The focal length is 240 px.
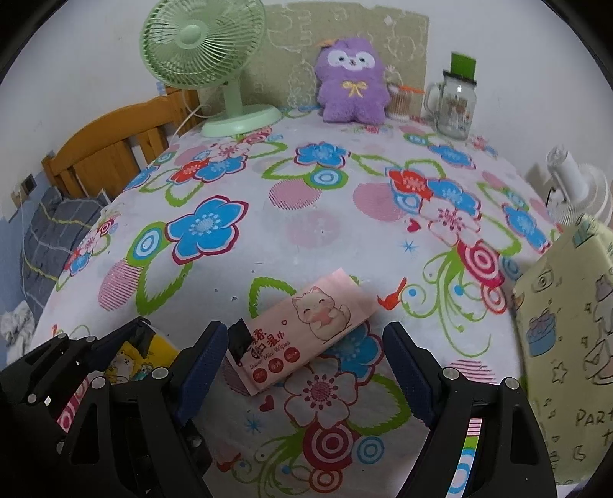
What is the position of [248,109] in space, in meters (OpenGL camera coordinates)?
(-0.123, 0.332, -0.423)

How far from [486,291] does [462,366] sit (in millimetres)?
69

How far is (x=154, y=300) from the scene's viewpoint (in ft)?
0.523

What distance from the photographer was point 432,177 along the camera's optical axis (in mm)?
250

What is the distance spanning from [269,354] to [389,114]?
1.669ft

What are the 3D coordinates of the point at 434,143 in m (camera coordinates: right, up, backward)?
(0.226, 0.208, -0.328)

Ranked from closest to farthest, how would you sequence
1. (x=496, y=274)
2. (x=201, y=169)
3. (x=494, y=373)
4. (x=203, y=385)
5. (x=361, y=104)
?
(x=203, y=385)
(x=494, y=373)
(x=496, y=274)
(x=201, y=169)
(x=361, y=104)

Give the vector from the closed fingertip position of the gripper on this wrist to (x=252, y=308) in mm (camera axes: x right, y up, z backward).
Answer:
(-36, 6, -24)

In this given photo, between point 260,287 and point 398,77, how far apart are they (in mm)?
554

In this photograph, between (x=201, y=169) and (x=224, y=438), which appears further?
(x=201, y=169)

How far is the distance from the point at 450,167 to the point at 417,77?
1.031 ft

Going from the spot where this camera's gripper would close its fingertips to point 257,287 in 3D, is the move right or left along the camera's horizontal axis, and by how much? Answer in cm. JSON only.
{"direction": "left", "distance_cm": 3.5}

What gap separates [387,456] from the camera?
89 mm

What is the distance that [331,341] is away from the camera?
0.127 m

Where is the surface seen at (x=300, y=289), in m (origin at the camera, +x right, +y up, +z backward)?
(-0.003, -0.018, -0.161)

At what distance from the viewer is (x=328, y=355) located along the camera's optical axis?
131 millimetres

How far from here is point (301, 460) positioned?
92 millimetres

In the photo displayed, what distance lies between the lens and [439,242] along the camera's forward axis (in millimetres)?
181

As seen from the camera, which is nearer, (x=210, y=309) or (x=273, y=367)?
(x=273, y=367)

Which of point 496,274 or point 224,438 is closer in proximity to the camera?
point 224,438

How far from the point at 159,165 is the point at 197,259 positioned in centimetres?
27.2

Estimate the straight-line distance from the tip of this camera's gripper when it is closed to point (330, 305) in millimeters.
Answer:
21

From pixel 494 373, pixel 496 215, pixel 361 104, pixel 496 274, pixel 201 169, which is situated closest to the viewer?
pixel 494 373

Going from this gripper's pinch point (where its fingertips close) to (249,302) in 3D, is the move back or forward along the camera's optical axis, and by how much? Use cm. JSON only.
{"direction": "forward", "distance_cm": 2.7}

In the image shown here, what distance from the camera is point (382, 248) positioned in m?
0.180

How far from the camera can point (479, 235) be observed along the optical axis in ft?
0.607

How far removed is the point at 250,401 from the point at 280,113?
49.5 centimetres
